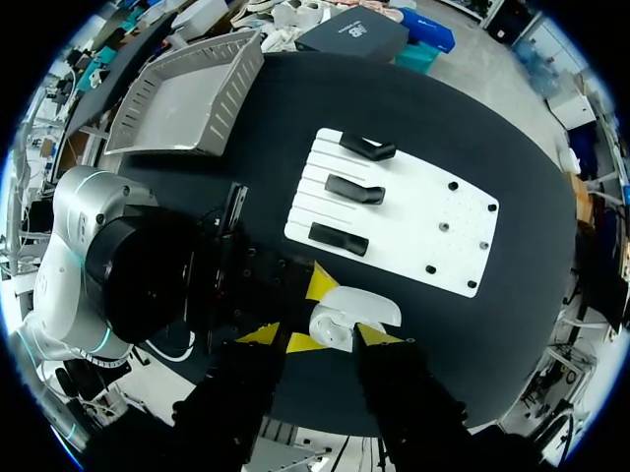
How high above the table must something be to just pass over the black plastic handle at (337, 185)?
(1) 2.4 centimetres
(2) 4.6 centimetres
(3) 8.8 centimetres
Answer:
2
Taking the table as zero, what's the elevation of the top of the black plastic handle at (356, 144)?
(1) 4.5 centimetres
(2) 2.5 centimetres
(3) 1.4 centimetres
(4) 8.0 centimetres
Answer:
1
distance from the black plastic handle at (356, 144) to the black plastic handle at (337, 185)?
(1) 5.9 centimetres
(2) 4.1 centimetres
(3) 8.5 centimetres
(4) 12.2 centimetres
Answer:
1
